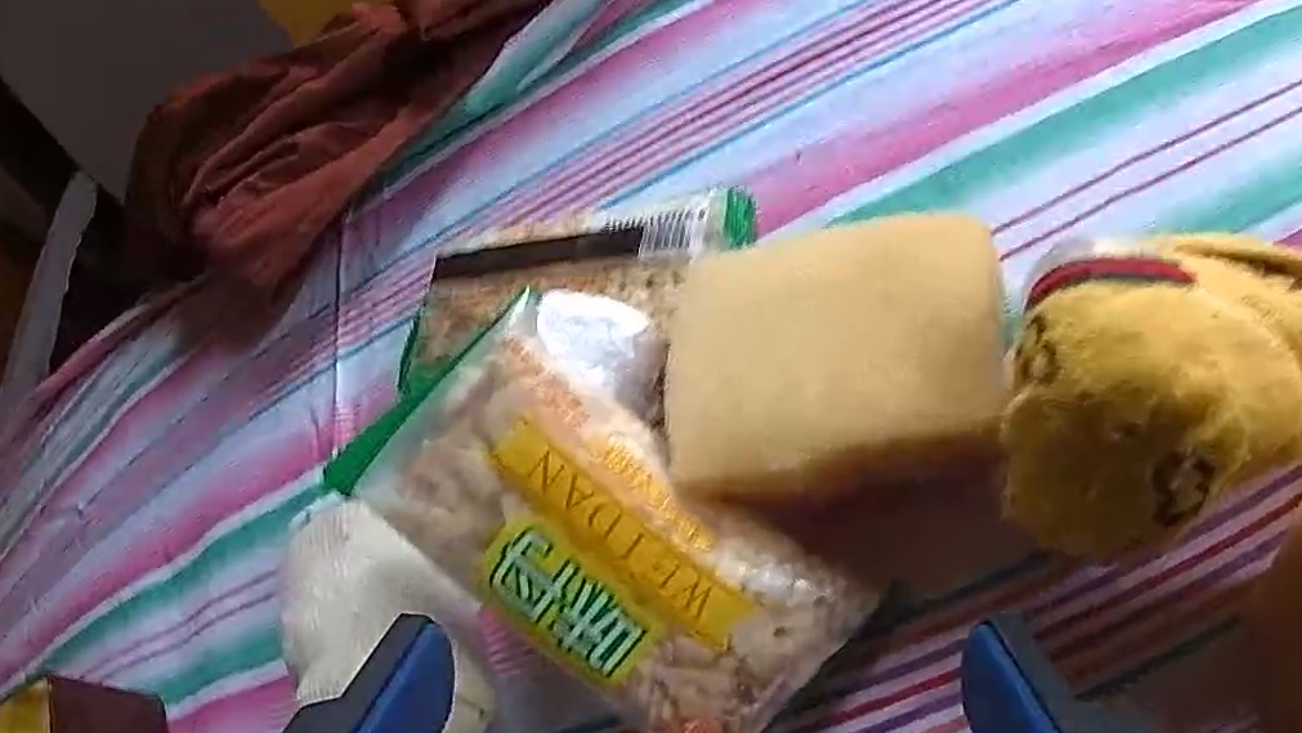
- depth at the tan sponge located at (840, 357): 15.0 cm
- the tan sponge located at (840, 357) width (real): 6.7 cm
- the snack bag located at (526, 485) camera distance: 15.0 cm
